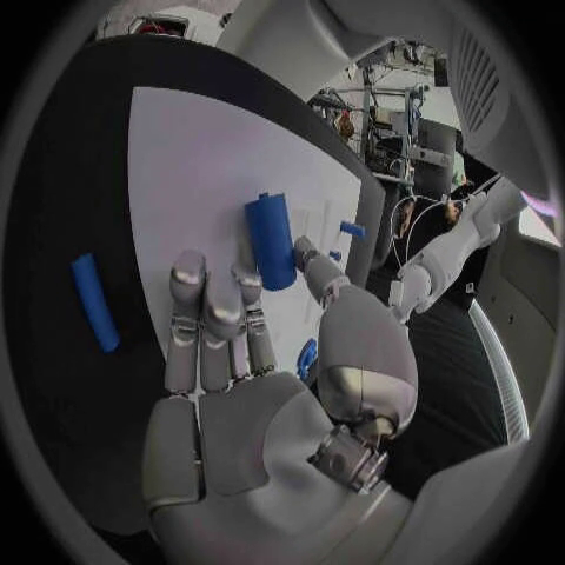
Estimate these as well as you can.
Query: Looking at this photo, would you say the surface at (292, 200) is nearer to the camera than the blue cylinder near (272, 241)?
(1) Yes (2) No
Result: (2) No
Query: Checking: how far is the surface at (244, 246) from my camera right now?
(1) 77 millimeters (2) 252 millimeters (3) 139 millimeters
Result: (3) 139 millimeters
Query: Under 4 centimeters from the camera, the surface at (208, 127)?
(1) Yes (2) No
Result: (2) No
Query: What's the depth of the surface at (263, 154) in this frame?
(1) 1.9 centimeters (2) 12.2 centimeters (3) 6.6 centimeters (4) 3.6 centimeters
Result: (2) 12.2 centimeters
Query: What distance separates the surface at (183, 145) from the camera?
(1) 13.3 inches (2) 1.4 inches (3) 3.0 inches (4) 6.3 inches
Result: (3) 3.0 inches
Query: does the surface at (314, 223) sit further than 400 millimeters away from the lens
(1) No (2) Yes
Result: (1) No
